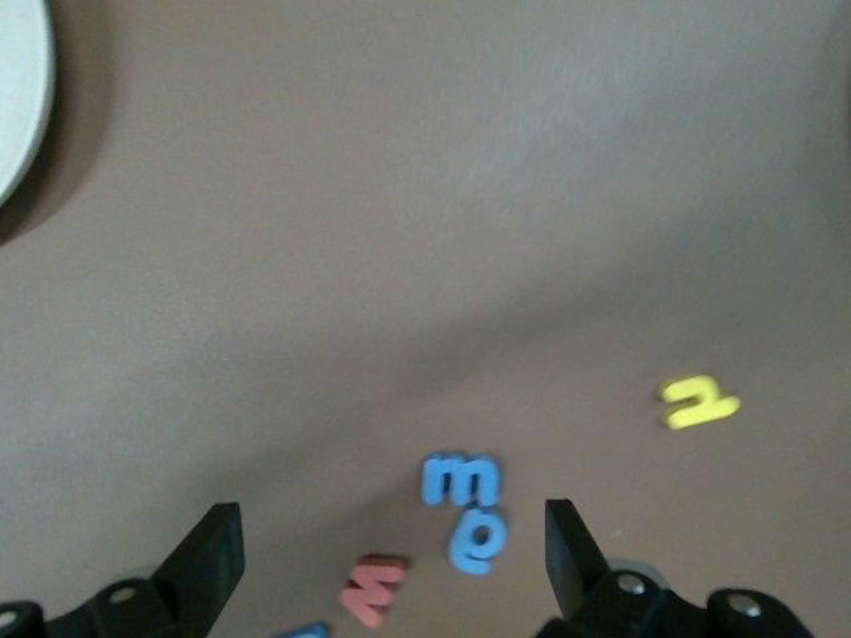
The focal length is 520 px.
Q: Compute the up-down displacement of the red zigzag letter seen at [367, 594] from the gripper's pointing axis in the end effector's frame. (Unit: meters)
A: Down 0.093 m
Q: Is the red zigzag letter seen at [367, 594] located on the left relative to the gripper in this image?
A: Yep
Q: Along the approach direction, how far is the red zigzag letter seen at [367, 594] past the fingertips? (Unit: meters)
A: ~0.091 m
